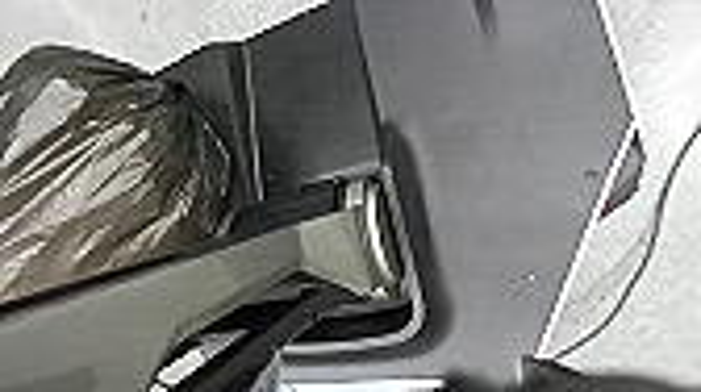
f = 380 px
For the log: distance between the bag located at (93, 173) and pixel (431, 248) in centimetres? About 30.6 cm.
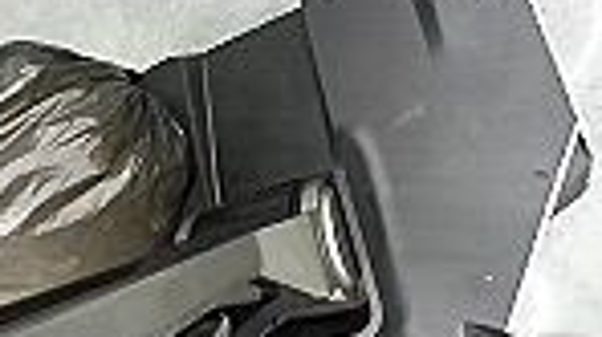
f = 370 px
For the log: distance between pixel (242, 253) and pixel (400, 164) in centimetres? About 21.7 cm.
